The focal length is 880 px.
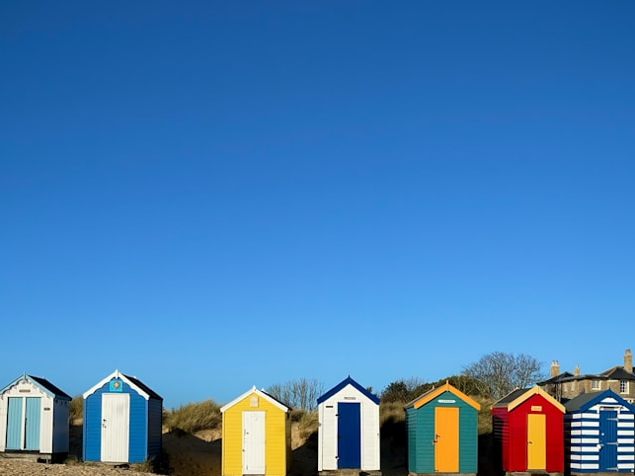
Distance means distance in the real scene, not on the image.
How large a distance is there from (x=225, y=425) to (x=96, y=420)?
4.01m

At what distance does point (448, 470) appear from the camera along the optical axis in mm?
26712

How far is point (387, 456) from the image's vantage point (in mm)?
33078

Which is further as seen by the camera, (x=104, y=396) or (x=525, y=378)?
(x=525, y=378)

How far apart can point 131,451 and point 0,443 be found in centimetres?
445

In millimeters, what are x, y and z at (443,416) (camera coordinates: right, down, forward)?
(3869, 5453, 26935)

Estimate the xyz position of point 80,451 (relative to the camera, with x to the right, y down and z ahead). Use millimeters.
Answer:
(-8548, 7717, 32020)

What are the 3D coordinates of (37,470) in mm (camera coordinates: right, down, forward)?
(-7346, 6096, 23282)

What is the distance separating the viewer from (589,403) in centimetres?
2744

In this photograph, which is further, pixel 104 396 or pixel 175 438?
pixel 175 438

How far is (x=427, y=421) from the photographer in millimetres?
26900

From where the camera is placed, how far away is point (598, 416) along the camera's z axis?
27447 mm

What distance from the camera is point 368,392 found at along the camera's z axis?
2692 centimetres

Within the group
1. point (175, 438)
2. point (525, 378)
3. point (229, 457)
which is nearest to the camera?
point (229, 457)

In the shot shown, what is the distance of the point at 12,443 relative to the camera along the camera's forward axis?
28.0 m

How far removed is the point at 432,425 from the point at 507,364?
4955cm

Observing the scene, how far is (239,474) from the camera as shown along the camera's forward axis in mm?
26379

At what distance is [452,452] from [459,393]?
1.78 meters

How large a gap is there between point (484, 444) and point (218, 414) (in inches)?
469

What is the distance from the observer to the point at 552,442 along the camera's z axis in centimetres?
2741

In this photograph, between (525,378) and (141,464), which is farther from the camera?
(525,378)

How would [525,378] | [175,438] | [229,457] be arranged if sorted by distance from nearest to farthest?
[229,457] → [175,438] → [525,378]

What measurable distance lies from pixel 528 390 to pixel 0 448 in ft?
55.0
